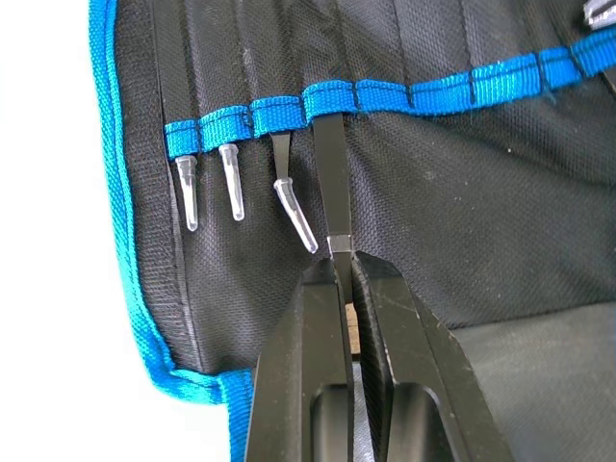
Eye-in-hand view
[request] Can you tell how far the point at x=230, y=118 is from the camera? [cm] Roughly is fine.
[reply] 11 centimeters
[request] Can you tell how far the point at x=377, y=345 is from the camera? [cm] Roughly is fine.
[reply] 7 centimeters
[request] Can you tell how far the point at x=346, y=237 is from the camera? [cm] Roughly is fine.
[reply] 10 centimeters
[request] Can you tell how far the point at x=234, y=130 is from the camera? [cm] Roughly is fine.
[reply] 11 centimeters
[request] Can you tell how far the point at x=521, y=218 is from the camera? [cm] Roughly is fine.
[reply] 11 centimeters
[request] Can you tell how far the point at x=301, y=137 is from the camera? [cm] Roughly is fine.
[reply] 11 centimeters
